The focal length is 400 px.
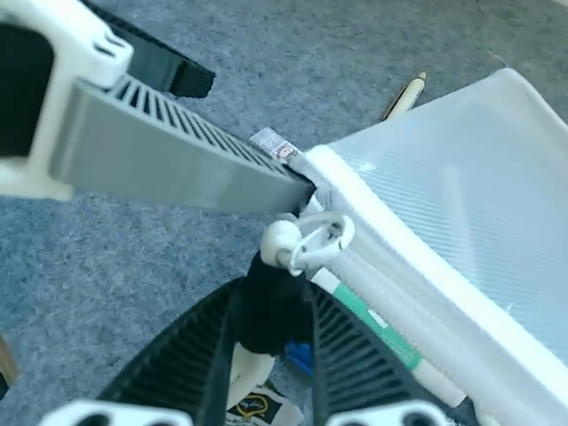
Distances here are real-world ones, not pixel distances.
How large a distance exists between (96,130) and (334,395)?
0.080 meters

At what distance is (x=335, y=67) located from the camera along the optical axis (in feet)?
1.023

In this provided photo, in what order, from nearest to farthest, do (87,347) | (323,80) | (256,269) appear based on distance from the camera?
1. (256,269)
2. (87,347)
3. (323,80)

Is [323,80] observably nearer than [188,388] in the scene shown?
No

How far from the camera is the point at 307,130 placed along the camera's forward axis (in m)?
0.270

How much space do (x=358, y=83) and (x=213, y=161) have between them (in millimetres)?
229

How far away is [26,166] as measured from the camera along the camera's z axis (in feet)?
0.328

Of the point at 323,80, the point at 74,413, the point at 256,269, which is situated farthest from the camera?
the point at 323,80

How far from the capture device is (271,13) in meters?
0.349

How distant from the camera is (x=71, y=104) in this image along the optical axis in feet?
0.311

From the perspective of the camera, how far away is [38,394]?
16.8 cm

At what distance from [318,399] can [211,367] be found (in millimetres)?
25

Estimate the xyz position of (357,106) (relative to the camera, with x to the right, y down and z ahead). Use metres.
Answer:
(0.045, -0.076, 0.287)

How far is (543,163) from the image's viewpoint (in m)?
0.260

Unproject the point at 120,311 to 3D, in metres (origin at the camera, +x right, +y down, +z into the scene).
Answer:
(-0.083, 0.046, 0.191)

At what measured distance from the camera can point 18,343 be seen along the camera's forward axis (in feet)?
0.589

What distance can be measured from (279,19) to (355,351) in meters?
0.322

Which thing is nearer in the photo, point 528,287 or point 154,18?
point 528,287

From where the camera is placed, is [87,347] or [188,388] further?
[87,347]

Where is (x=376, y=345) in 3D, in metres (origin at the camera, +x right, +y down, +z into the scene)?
(0.019, 0.031, 0.094)

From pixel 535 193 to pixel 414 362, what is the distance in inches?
5.53

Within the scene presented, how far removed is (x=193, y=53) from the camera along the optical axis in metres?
0.311

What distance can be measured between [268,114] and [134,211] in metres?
0.111
